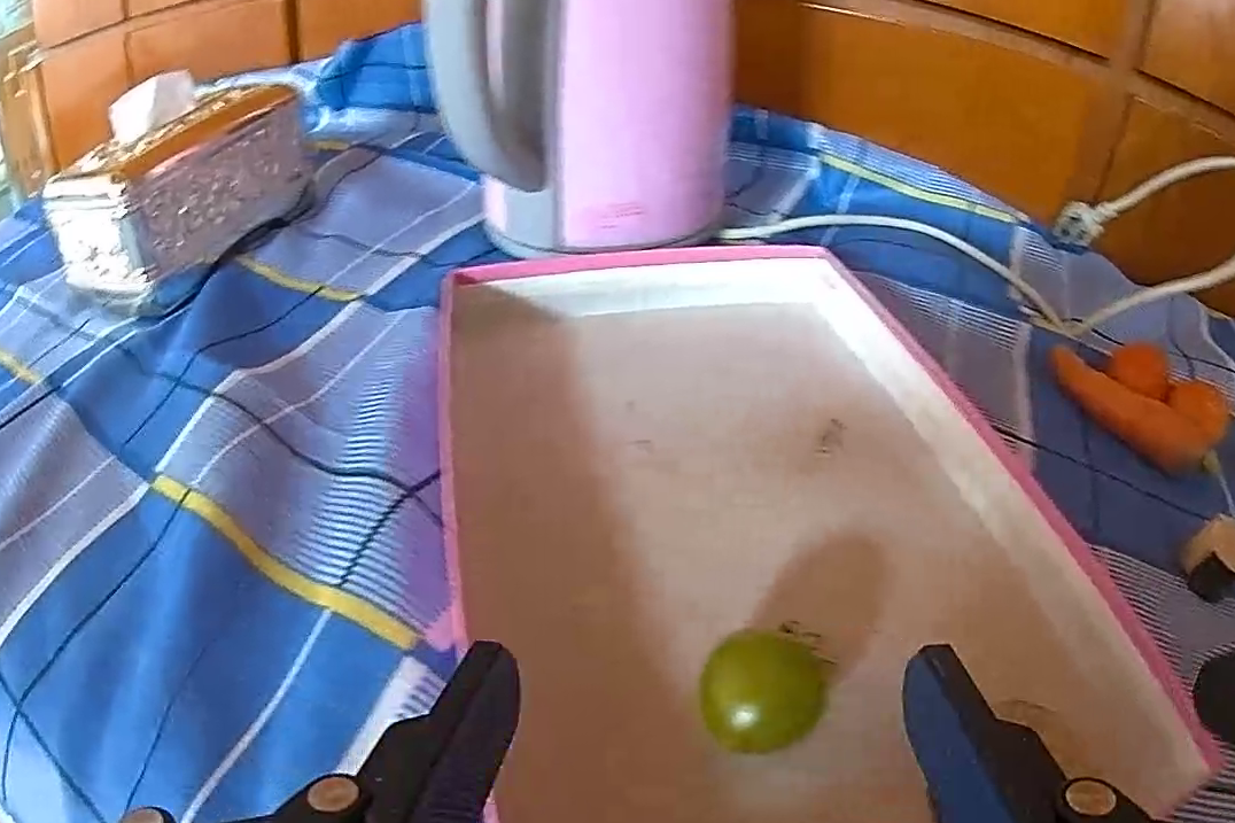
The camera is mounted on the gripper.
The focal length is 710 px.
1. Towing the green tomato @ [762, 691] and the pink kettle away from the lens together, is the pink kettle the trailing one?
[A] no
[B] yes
A
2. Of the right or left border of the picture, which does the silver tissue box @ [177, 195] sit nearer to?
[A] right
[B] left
B
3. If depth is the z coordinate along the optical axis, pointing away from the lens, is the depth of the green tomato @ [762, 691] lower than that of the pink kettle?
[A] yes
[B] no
A
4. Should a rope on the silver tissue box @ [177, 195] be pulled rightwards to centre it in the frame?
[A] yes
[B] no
A
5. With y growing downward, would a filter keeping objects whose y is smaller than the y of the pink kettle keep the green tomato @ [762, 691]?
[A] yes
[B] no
B
